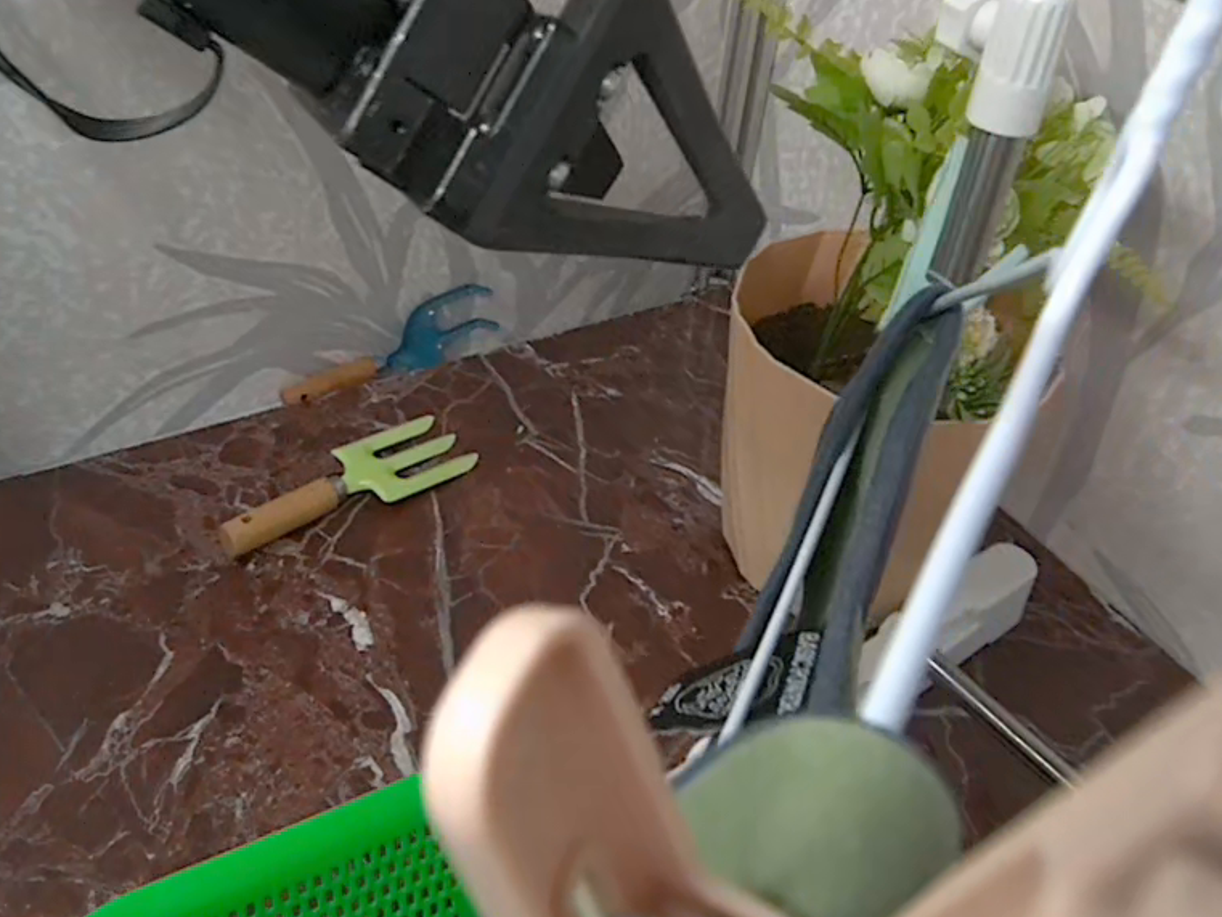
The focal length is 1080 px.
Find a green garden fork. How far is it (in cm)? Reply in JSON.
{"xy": [394, 476], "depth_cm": 77.5}
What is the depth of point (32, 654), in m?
0.644
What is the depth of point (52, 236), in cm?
75.4
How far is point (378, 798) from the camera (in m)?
0.480
